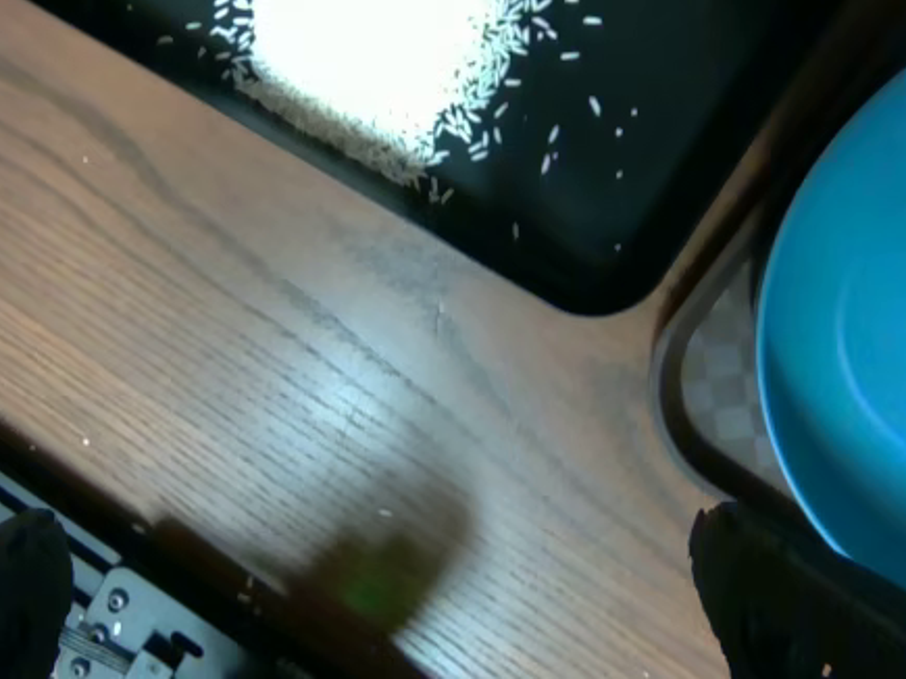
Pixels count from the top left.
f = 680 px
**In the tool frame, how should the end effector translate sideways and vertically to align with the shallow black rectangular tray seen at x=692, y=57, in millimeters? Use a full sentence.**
The sideways and vertical offset from the gripper's axis to the shallow black rectangular tray seen at x=692, y=57 is 114 millimeters right and 46 millimeters up.

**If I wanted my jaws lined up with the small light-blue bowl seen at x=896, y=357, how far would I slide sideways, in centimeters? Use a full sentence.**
The sideways correction needed to align the end effector with the small light-blue bowl seen at x=896, y=357 is 18.7 centimeters right.

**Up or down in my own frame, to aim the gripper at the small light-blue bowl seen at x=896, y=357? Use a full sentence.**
To aim directly at the small light-blue bowl seen at x=896, y=357, the end effector must shift, in its own frame, down.

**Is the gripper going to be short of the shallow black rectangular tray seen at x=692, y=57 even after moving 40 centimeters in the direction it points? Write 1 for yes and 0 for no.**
0

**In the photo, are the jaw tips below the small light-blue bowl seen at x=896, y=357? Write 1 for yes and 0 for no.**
1.

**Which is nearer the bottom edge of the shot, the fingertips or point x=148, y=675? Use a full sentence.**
Point x=148, y=675 is closer to the bottom edge than the fingertips.

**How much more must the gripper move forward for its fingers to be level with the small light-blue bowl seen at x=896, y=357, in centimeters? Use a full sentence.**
Along the tool axis, the small light-blue bowl seen at x=896, y=357 sits beyond the tool tip by 13.7 centimeters.

